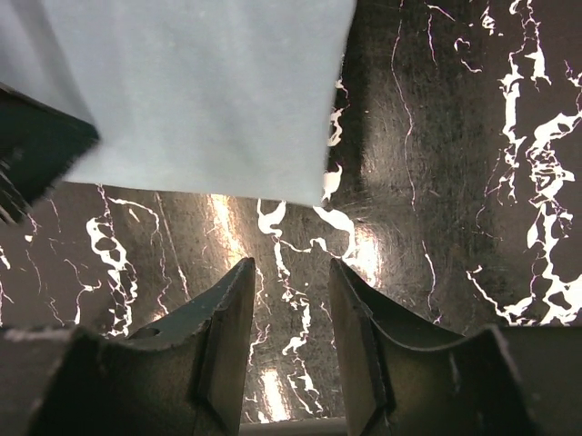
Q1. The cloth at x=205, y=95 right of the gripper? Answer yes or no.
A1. no

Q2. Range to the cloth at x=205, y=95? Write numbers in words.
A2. two hundred thirteen millimetres

